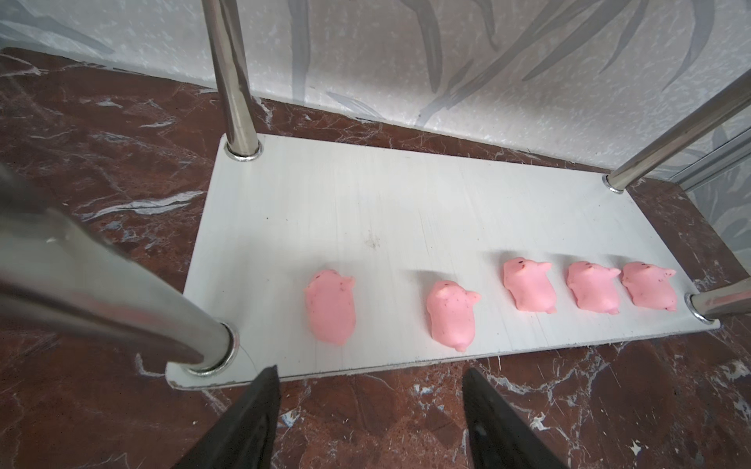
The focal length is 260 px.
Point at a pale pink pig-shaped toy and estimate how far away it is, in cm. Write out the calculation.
Location: (590, 277)
Edges: (589, 310), (597, 264)
Size in pixels = sqrt((597 - 589)**2 + (310 - 264)**2) = 47 px
Physical size ~ 3.9 cm
Depth = focal length * physical size / size in pixels = 260 * 3.9 / 47 = 21.6 cm
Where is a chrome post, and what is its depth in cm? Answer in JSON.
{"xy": [653, 160], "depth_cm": 31.5}
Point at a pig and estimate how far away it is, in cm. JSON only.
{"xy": [525, 279], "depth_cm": 21.3}
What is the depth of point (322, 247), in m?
0.209
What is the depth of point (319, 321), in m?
0.160
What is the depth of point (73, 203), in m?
0.243
